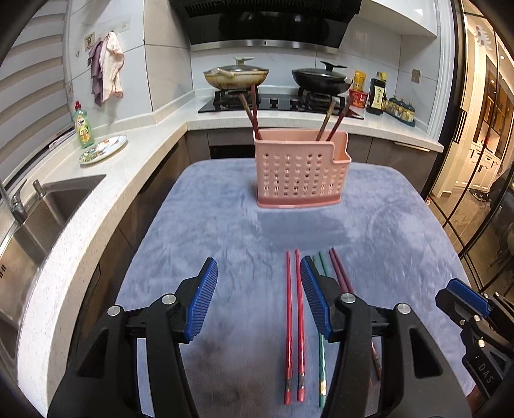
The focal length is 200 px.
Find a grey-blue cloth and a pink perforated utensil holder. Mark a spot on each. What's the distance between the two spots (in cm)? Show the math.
Grey-blue cloth: pixel (397, 254), depth: about 29.7 cm
Pink perforated utensil holder: pixel (300, 171), depth: about 35.0 cm
Difference in the image plane: about 24.0 cm
Depth difference = 35.0 - 29.7 = 5.3 cm
Distance = sqrt(difference in the image plane^2 + depth difference^2) = sqrt(24.0^2 + 5.3^2) = 24.6 cm
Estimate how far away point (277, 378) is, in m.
0.175
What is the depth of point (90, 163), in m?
0.450
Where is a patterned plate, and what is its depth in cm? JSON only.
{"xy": [109, 145], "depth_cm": 53.1}
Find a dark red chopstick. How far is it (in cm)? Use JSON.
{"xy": [297, 253], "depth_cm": 31.9}
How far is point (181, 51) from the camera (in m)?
0.781
